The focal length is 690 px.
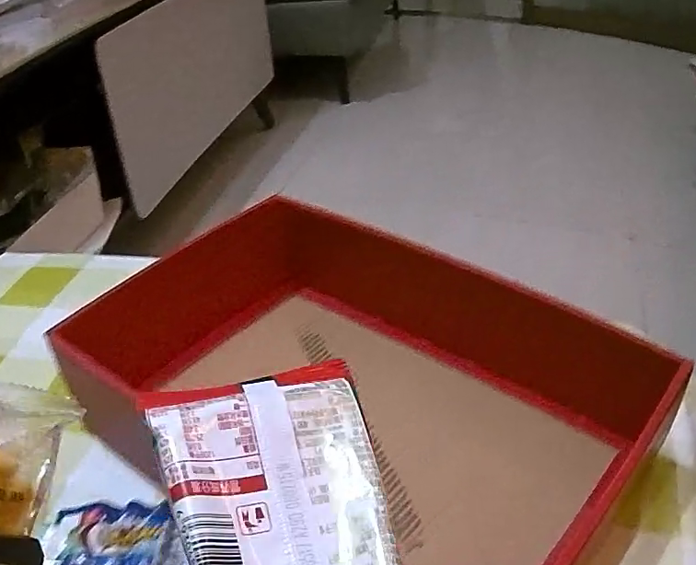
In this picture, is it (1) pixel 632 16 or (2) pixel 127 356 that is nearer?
(2) pixel 127 356

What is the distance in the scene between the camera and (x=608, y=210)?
112.1 cm

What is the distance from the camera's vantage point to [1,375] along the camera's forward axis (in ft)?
1.392

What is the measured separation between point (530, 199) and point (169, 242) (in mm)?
598

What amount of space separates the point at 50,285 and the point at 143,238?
57.4cm

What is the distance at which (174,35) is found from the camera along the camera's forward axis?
945 mm

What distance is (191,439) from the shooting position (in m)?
0.148

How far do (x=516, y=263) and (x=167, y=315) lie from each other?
0.679m

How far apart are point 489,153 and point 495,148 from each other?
0.087 ft

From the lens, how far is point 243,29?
1.189 metres

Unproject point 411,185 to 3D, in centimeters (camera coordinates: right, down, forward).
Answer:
(11.1, -17.2, 118.9)

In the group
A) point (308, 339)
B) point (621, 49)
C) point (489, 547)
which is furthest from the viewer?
point (621, 49)

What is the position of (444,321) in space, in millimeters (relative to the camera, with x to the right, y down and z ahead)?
(57, 22, 407)

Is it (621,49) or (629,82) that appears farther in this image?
(621,49)

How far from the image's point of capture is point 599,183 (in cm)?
120.1

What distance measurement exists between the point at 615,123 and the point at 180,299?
51.39 inches

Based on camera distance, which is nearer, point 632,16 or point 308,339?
point 308,339

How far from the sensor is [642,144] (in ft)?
4.487

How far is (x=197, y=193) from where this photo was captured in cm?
119.1

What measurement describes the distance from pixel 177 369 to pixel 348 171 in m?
0.873

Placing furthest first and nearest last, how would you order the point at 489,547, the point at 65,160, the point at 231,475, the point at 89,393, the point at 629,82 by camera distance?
1. the point at 629,82
2. the point at 65,160
3. the point at 89,393
4. the point at 489,547
5. the point at 231,475

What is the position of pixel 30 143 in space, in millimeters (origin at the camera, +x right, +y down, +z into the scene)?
(-387, -192, 786)

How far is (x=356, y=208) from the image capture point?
1126 mm
